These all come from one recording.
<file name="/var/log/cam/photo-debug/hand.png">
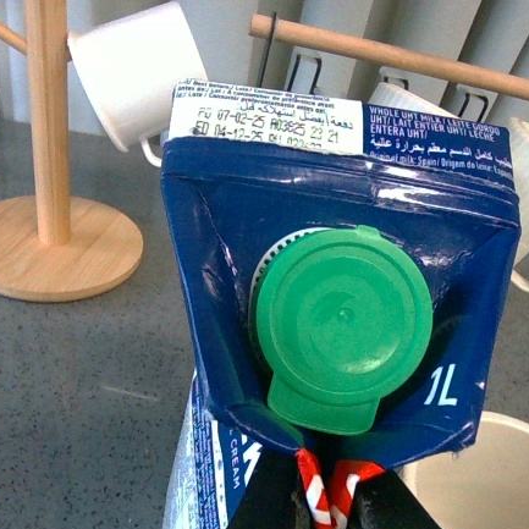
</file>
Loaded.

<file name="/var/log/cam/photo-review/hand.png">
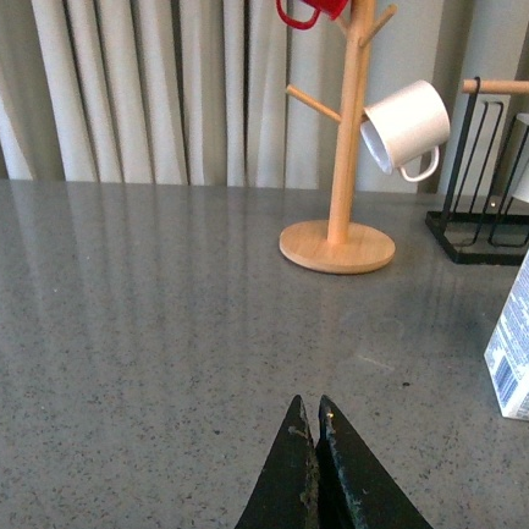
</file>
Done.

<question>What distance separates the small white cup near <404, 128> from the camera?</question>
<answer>17.9 inches</answer>
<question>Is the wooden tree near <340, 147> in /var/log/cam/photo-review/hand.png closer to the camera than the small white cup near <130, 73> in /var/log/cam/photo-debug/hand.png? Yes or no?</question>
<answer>no</answer>
